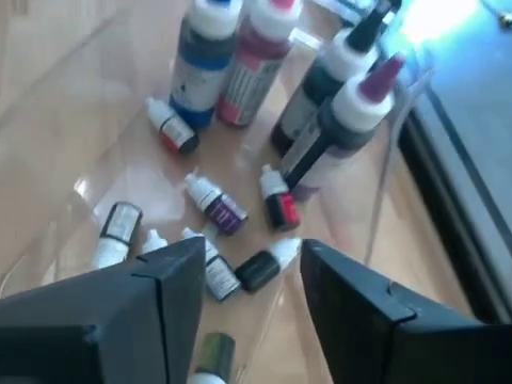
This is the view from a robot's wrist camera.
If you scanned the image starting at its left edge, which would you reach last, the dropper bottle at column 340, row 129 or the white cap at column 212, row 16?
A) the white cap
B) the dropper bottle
B) the dropper bottle
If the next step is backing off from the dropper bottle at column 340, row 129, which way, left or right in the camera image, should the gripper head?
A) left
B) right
A) left
